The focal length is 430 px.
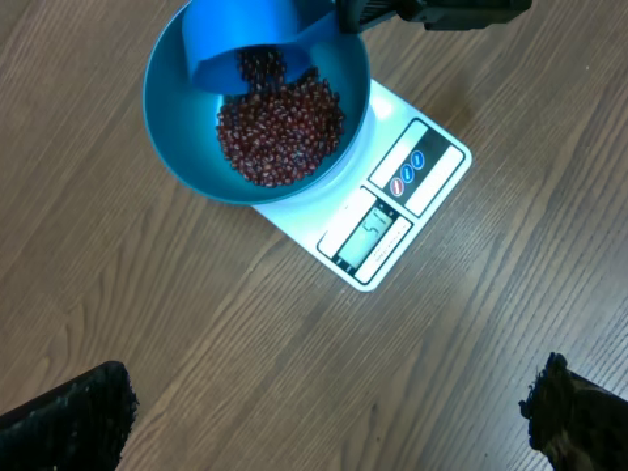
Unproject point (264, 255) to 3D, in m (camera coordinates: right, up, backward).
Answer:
(-0.045, -0.019, -0.397)

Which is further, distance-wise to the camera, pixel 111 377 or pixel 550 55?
pixel 550 55

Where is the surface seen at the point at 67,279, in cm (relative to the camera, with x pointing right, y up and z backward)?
(-24.6, -4.4, -43.9)

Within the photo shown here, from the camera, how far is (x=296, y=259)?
0.390m

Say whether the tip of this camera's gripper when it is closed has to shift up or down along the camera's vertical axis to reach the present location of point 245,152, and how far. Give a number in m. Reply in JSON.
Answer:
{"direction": "up", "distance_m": 0.103}

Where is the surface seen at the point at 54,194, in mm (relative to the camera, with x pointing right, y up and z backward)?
(-265, 42, -450)

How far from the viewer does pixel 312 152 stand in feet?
1.145

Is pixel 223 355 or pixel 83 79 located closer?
pixel 223 355

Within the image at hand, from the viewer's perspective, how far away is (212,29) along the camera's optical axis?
0.870ft

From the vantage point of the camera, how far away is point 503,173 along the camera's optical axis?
358 millimetres

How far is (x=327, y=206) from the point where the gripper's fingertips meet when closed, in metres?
0.278

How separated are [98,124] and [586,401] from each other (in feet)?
1.570

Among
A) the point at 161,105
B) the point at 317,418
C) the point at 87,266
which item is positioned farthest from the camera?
the point at 87,266

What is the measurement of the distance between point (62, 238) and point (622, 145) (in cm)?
53.0

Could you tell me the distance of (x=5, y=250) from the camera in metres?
0.457

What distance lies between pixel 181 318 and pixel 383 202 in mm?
219

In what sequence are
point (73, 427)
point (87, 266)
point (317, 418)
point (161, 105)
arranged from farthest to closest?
point (87, 266)
point (317, 418)
point (161, 105)
point (73, 427)

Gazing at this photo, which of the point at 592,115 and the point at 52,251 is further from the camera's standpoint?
the point at 52,251

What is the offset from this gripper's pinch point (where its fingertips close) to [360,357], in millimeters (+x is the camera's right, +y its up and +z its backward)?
(36, -74, -277)

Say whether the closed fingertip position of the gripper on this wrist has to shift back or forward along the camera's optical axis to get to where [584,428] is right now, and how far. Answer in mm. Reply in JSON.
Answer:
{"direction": "back", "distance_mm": 18}

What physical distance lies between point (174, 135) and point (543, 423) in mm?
312

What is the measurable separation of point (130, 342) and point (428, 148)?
33.2 cm

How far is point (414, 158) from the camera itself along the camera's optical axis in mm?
356

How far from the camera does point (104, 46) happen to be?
45.0cm

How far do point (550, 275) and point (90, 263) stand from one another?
42.9 cm

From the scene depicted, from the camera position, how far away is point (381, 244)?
35.9cm

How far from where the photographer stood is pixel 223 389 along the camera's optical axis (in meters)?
0.396
